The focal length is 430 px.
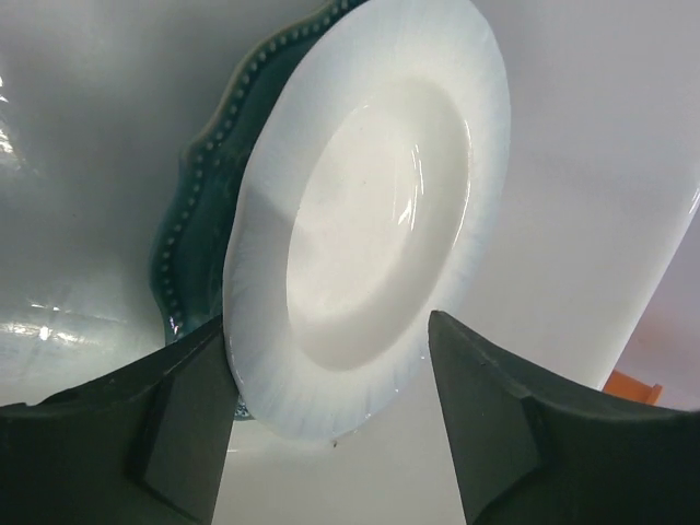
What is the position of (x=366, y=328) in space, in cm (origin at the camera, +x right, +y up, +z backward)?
(1.2, -2.9, -20.4)

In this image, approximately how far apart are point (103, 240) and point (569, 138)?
25.0 cm

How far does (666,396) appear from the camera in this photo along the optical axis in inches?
34.34

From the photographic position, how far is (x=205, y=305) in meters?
0.153

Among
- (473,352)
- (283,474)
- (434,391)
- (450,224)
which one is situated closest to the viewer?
(473,352)

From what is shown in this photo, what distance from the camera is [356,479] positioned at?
1.032ft

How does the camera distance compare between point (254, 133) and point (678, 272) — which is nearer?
point (254, 133)

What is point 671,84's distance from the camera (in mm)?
192

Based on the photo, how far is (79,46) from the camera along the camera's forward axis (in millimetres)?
116

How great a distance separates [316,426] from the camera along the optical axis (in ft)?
0.564

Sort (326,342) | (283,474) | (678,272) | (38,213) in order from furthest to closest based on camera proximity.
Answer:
(678,272), (283,474), (326,342), (38,213)

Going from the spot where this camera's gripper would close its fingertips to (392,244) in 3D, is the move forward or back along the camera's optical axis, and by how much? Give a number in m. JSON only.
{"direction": "forward", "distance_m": 0.061}

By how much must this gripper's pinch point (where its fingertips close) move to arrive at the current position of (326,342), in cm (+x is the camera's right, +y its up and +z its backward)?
(-0.5, -1.5, -3.6)

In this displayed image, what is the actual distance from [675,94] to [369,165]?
0.486 ft

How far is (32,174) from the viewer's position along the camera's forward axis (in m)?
0.120

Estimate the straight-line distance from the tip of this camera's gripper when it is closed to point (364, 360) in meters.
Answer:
0.052

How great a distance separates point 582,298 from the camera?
27.6 centimetres

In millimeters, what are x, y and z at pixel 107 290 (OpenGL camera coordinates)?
(-82, -8, -149)

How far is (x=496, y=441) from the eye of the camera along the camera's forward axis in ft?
0.276

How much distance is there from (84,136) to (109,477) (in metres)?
0.102

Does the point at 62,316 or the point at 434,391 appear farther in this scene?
the point at 434,391

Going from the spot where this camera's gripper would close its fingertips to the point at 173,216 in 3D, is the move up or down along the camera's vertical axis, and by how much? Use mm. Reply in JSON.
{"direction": "up", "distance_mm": 33}

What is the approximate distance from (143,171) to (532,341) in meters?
0.254

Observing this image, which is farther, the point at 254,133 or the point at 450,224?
the point at 450,224

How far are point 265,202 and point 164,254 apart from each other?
0.040 m

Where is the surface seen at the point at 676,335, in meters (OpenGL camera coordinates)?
(0.464, -0.095, -0.587)

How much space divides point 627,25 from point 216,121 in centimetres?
17.6
